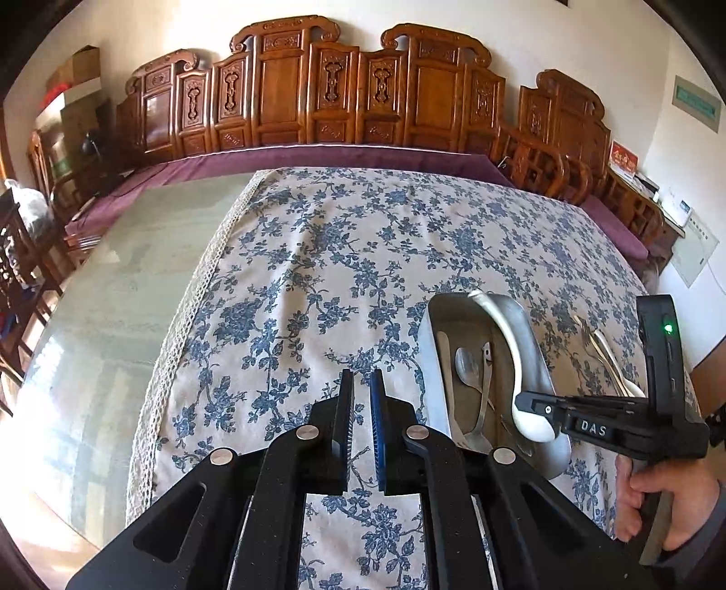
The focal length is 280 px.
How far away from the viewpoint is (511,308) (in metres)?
0.298

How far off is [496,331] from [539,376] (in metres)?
0.094

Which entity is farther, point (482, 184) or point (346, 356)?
point (482, 184)

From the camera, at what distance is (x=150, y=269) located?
0.372 metres

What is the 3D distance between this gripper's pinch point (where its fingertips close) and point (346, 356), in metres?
0.169

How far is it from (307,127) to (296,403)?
123.8cm

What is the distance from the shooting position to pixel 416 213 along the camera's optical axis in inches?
19.61

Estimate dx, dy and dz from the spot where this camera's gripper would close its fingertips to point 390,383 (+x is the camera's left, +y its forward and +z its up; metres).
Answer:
(-0.029, 0.149, -0.042)

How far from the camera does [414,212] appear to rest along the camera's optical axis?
50.0 cm

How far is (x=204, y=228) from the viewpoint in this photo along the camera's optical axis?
442 millimetres

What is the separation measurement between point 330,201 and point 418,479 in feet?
1.696

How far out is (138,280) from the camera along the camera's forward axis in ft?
1.163

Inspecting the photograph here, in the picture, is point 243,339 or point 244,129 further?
point 244,129

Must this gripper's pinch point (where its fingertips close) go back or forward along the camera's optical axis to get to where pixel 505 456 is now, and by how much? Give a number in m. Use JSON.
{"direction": "back", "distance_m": 0.067}

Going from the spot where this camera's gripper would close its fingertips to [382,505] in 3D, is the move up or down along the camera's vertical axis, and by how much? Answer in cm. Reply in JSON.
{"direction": "down", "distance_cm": 13.7}

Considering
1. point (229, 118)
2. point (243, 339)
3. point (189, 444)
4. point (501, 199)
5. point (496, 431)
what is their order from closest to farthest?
1. point (189, 444)
2. point (496, 431)
3. point (243, 339)
4. point (501, 199)
5. point (229, 118)

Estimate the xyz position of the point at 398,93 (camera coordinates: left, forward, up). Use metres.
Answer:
(-0.161, 0.972, 0.965)

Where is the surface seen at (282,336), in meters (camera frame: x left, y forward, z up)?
(0.089, 0.303, -0.031)

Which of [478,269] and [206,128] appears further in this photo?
[206,128]

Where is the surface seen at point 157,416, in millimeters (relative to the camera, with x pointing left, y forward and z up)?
(224, 227, -117)

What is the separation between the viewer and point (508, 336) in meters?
0.296

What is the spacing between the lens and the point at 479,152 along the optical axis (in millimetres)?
1125

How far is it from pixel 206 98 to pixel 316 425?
1546 millimetres

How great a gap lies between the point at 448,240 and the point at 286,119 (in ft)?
3.530

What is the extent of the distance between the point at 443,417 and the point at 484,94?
4.665ft

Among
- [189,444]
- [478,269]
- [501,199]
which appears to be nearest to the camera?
[189,444]

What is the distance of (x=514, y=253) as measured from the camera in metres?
0.448
